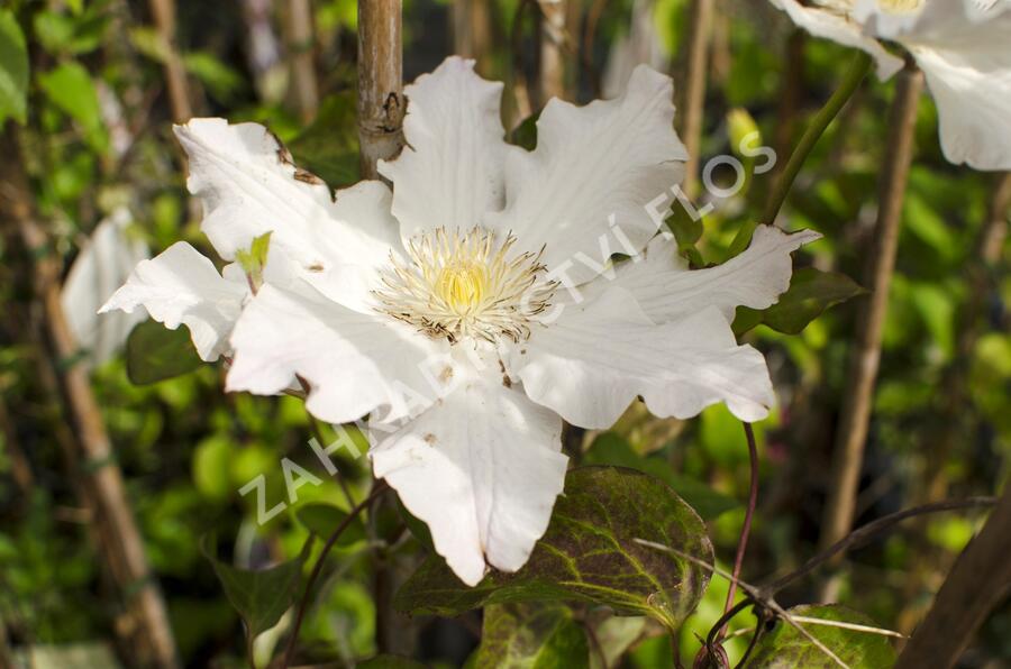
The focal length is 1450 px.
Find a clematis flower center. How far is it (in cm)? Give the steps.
Pixel: (465, 285)
Endpoints: (380, 278), (553, 292)
Apparent span = sqrt((553 - 380)^2 + (292 - 278)^2) = 174 px
Physical span ≈ 3.8 cm
Distance = focal length * physical span / apparent span = 1450 * 3.8 / 174 = 31.7 cm
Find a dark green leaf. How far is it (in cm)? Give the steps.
Pixel: (591, 555)
Endpoints: (398, 595), (703, 530)
Apparent span = sqrt((703 - 398)^2 + (595 - 530)^2) = 312 px
Physical span ≈ 6.0 cm
Distance = focal length * physical span / apparent span = 1450 * 6.0 / 312 = 27.9 cm
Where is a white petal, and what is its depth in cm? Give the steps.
Pixel: (640, 364)
Endpoints: (510, 357), (766, 373)
Apparent span = sqrt((766 - 510)^2 + (373 - 357)^2) = 256 px
Physical span ≈ 4.8 cm
Distance = focal length * physical span / apparent span = 1450 * 4.8 / 256 = 27.2 cm
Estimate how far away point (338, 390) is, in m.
0.26
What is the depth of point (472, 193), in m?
0.32
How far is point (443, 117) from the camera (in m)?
0.31
